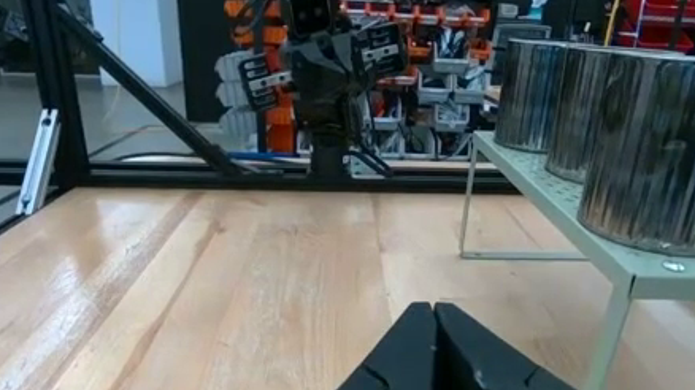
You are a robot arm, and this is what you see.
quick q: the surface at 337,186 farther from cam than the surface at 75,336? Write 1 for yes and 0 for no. 1
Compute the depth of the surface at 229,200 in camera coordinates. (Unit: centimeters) 70.7 cm.
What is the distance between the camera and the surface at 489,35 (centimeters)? 221.4 cm.
